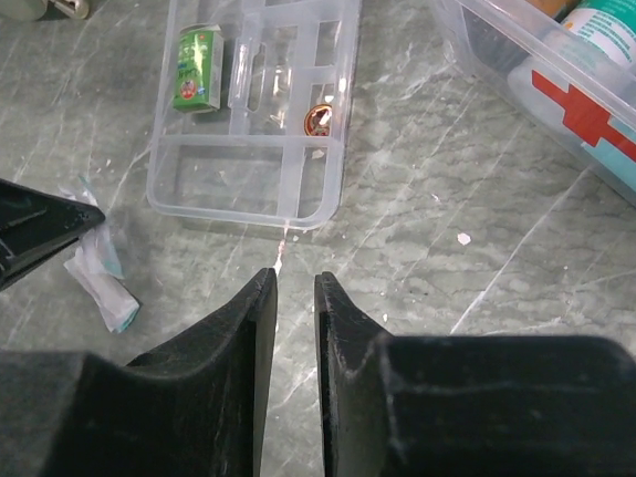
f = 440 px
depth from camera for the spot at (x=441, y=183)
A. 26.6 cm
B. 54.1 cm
A. 26.6 cm
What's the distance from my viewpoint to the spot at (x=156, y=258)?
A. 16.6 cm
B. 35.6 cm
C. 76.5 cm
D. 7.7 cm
B. 35.6 cm
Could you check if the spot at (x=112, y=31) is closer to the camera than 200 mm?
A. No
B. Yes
A. No
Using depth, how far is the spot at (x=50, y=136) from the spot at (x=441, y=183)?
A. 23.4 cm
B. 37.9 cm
B. 37.9 cm
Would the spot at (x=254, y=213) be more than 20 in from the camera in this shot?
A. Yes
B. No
B. No
